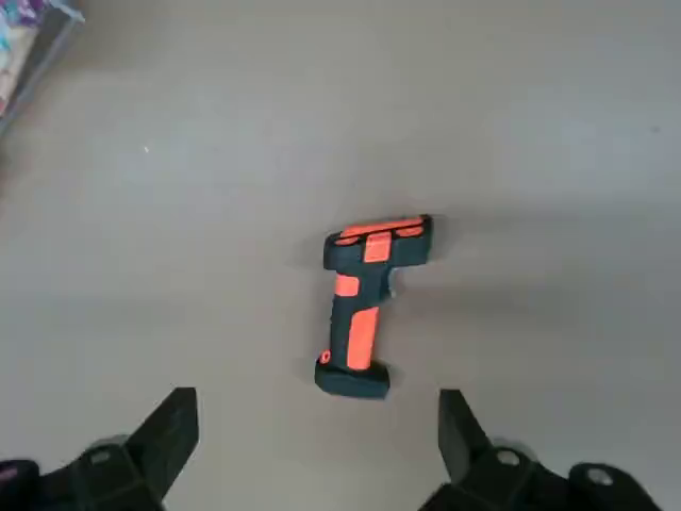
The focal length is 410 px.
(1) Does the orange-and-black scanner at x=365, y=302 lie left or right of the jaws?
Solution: right
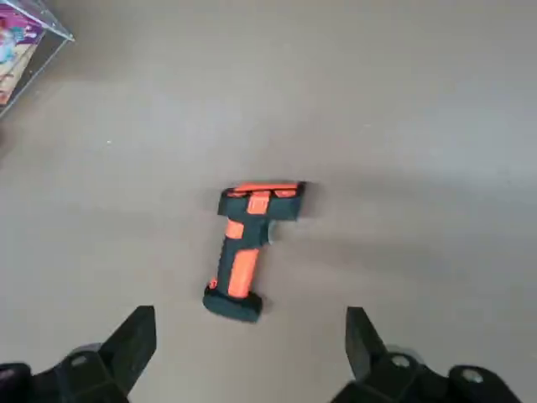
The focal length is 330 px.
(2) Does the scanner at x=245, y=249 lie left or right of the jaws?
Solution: left
